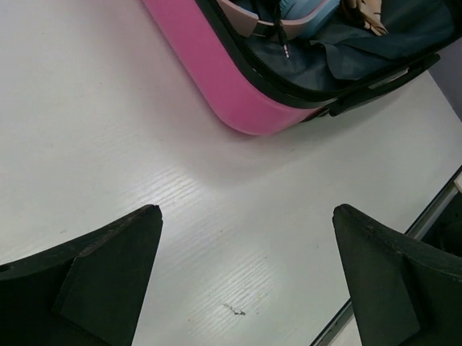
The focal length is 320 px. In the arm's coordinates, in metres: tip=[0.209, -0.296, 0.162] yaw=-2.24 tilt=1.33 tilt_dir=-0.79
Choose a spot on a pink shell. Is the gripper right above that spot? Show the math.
Pink shell: pixel (217, 68)
Where the gripper would land: (176, 259)
Offset right in the image ≈ 0.004 m
Offset up in the image ≈ 0.150 m
Image right, in the arm's axes = (cos(yaw), sin(yaw)) = (cos(-2.24), sin(-2.24)) = (-0.620, -0.784)
Image up, in the arm's axes = (-sin(yaw), cos(yaw)) = (0.784, -0.620)
Move = offset right × image right + offset up × image up = 0.004 × (-0.620, -0.784) + 0.150 × (0.784, -0.620) = (0.115, -0.096) m
Target = tip + move = (0.209, -0.296) + (0.115, -0.096) = (0.324, -0.392) m
Length of the move = √(0.115² + (-0.096)²) = 0.150 m
Lined up (within 0.02 m)? 0.150 ≥ 0.02, so no
